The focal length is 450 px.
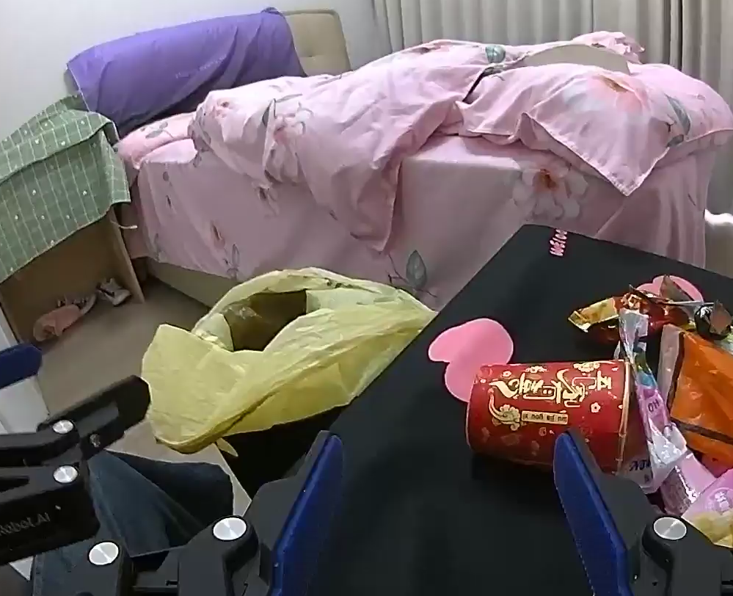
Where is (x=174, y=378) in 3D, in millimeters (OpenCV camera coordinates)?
(-150, 58, 324)

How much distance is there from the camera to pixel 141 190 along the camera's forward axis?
1.436 m

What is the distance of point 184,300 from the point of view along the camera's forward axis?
5.308 feet

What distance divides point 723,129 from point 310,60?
2.137 meters

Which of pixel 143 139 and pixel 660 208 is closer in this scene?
pixel 660 208

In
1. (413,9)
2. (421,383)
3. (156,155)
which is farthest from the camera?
(413,9)

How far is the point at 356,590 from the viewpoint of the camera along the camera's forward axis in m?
0.188

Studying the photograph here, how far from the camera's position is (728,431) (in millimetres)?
174

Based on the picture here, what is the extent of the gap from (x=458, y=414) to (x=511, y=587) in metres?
0.119

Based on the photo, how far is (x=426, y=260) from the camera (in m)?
0.707

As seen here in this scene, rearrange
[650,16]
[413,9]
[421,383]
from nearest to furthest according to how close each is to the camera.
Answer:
[421,383]
[650,16]
[413,9]

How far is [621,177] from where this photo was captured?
1.320 feet

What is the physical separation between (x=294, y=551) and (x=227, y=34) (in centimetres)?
229.9

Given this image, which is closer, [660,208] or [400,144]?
[660,208]

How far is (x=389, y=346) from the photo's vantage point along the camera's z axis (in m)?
0.341

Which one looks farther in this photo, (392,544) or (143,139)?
(143,139)

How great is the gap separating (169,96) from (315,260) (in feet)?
4.435

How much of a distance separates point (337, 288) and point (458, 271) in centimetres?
29.5

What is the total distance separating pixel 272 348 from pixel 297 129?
17.88 inches

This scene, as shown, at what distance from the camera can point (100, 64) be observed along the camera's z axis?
1.472 meters

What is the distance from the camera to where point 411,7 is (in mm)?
2315

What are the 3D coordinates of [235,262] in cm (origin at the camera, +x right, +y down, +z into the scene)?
(-34.4, -9.5, 115.5)

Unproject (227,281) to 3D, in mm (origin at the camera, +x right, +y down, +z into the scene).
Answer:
(-398, -50, 1257)
